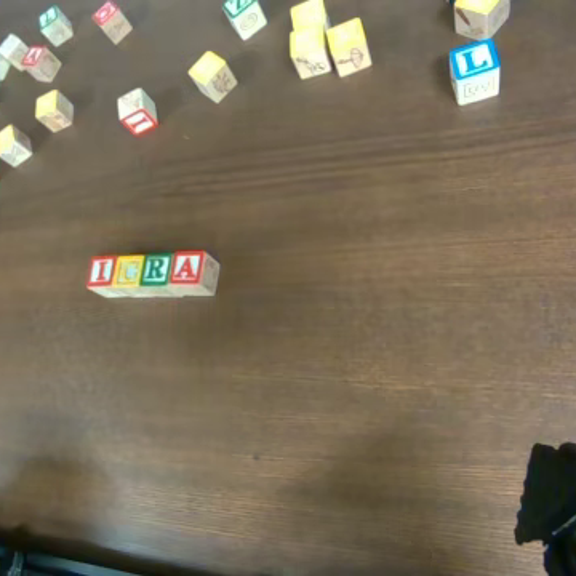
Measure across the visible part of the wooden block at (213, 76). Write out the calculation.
True size ≈ 4.2 cm
Endpoints: (198, 61), (228, 91)
Size in pixels = sqrt((228 - 198)^2 + (91 - 61)^2) = 42 px
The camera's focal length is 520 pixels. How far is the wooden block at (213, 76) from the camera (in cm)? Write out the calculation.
Depth = focal length * true size / size in pixels = 520 * 4.2 / 42 = 52.0 cm
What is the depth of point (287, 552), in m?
0.358
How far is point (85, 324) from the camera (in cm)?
50.5
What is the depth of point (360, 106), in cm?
45.8
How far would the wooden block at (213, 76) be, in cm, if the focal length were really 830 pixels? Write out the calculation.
Depth = focal length * true size / size in pixels = 830 * 4.2 / 42 = 83.0 cm
